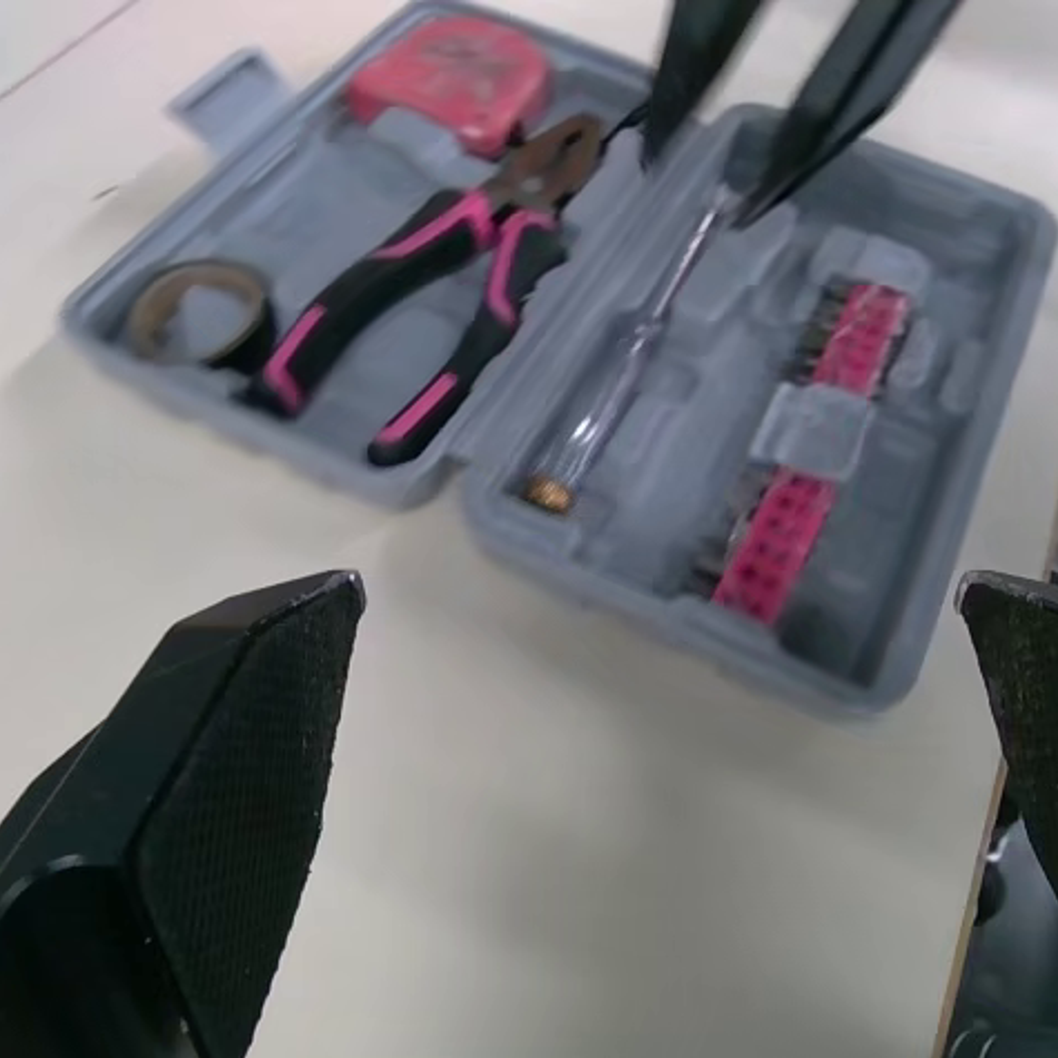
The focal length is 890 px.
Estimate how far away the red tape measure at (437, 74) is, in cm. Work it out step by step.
Real size ≈ 6.2 cm
Edge pixels: (376, 56), (544, 107)
Apparent size = √((544 − 376)² + (107 − 56)²) = 176 px
Depth = focal length × real size / apparent size = 890 × 6.2 / 176 = 31.4 cm
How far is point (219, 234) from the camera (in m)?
0.274
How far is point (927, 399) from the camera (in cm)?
25.5
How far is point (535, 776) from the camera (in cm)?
20.2
